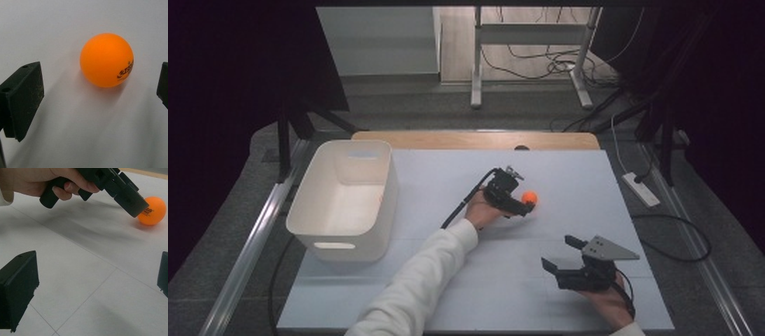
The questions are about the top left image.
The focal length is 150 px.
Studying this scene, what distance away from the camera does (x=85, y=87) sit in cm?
12.6

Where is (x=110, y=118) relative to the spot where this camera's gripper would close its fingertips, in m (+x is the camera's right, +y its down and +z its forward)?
(0.011, 0.031, 0.011)

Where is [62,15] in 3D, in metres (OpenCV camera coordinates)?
(-0.022, -0.071, 0.156)

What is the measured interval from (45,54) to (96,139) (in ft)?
0.270

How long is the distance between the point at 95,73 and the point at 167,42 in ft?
0.353

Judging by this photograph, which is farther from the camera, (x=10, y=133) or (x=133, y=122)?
(x=133, y=122)

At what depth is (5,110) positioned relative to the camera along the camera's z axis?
72mm

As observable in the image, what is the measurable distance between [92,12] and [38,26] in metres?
0.060

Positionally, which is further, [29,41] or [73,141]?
[29,41]

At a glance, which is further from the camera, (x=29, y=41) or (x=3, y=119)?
(x=29, y=41)

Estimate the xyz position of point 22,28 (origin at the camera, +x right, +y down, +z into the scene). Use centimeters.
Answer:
(-5.7, -5.2, 14.3)

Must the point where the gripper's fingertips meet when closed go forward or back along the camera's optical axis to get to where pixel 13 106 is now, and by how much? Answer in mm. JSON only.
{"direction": "back", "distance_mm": 35}

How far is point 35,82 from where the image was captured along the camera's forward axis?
3.70 inches

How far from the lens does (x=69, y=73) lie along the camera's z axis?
5.11 inches

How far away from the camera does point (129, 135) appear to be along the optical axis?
0.114m

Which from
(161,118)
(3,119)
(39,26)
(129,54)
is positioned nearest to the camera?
(3,119)

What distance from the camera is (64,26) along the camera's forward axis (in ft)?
0.492

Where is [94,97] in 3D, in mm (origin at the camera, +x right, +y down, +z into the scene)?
(8, 11, 123)

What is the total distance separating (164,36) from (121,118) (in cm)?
10.8

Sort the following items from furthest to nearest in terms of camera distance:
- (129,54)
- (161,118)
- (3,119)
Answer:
(161,118) → (129,54) → (3,119)

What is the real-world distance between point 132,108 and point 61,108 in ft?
0.188

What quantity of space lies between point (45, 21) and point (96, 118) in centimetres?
10.5

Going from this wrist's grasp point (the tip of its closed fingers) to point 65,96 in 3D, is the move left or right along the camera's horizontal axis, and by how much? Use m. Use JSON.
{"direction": "left", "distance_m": 0.024}

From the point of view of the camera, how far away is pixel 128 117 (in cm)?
12.0

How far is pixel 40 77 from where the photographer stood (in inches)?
3.91

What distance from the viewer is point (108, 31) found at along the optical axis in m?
0.155

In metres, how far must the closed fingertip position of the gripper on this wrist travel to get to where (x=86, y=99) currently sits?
0.024
